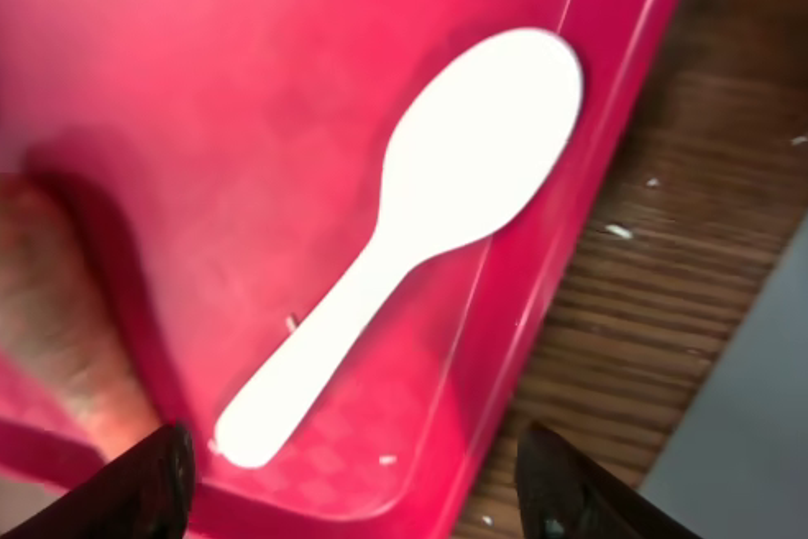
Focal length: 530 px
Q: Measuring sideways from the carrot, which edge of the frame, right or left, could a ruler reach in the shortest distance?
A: left
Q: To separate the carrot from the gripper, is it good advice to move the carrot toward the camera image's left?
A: yes
